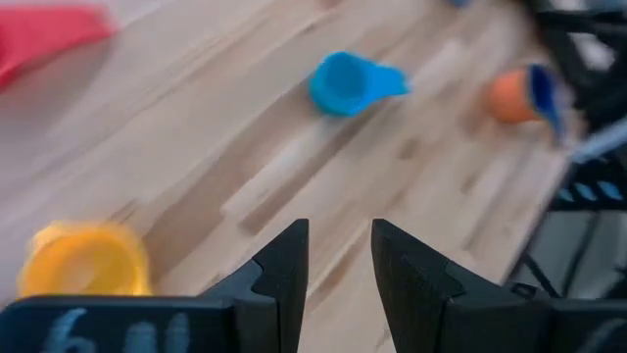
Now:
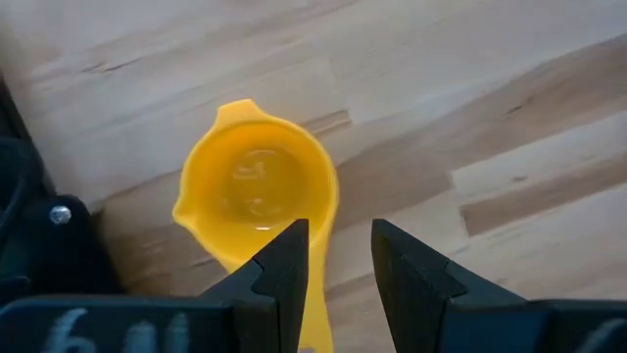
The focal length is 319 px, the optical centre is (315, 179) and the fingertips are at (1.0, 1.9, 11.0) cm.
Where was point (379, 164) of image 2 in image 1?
[172, 222]
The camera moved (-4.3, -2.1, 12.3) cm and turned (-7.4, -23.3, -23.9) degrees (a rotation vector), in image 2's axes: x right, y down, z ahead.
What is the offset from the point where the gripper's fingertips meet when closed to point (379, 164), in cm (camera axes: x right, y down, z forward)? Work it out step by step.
In image 1: (172, 222)
Lens distortion: small
Corrected for the turn = (172, 222) rotated by (7.4, 23.3, 23.9) degrees = (311, 149)
Parallax in x = 311 - 379 = -68 px
Pixels from centre = 311 - 315 = -4 px
Depth = (focal length × move right - pixels from centre × move ahead) / parallax = (319 × (-4.3) - (-4) × 12.3) / (-68) = (-1371.7 - (-49.2)) / (-68) = -1322.5 / (-68) = 19.4 cm
Right of the camera = (x - centre x) × depth / focal length = (379 - 315) × 19.4 / 319 = 3.9 cm
Down from the camera = (y - centre y) × depth / focal length = (164 - 179) × 19.4 / 319 = -0.9 cm
Offset = (right, down, depth) - fingertips = (3.9, -0.9, 19.4) - (1.0, 1.9, 11.0) = (2.9, -2.8, 8.4) cm
Between the fingers? no
